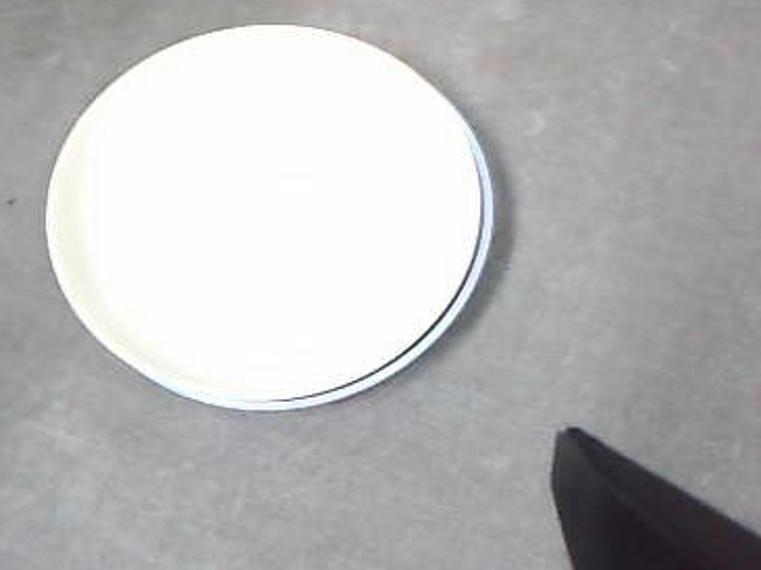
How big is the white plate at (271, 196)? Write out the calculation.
True size ~ 20.0 cm
Edge pixels: (125, 359), (412, 72)
Size in the image = sqrt((412 - 125)**2 + (359 - 72)**2) = 406 px
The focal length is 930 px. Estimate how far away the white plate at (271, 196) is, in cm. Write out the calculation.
Distance from the camera = focal length * true size / size in the image = 930 * 20.0 / 406 = 45.8 cm
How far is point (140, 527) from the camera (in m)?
0.41
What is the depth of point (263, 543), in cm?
39.3
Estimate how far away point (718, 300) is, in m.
0.41
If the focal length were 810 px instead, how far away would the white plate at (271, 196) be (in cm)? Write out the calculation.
Distance from the camera = focal length * true size / size in the image = 810 * 20.0 / 406 = 39.9 cm
